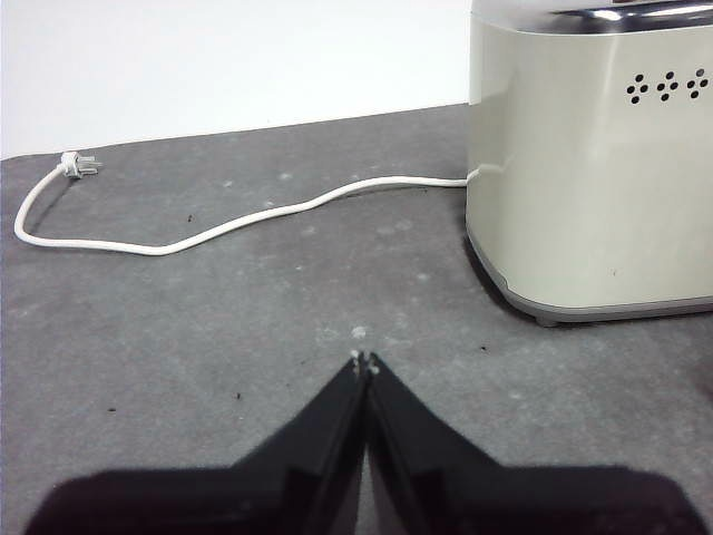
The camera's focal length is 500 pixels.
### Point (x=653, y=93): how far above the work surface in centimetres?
Its height is 14.2 centimeters.

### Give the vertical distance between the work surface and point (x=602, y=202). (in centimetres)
It's 9.0 centimeters up.

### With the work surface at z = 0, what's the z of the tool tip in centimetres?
The tips are 11.6 centimeters up.

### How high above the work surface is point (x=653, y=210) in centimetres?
It's 8.3 centimeters up.

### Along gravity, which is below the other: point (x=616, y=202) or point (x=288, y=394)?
Point (x=288, y=394) is lower.

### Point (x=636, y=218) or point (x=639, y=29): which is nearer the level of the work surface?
It's point (x=636, y=218).

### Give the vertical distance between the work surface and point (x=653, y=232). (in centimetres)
It's 7.0 centimeters up.

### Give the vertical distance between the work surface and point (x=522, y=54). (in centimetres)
Its height is 15.8 centimeters.

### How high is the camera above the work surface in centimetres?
It's 21.1 centimeters up.

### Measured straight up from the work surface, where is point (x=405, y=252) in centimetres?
Its height is 0.0 centimeters.

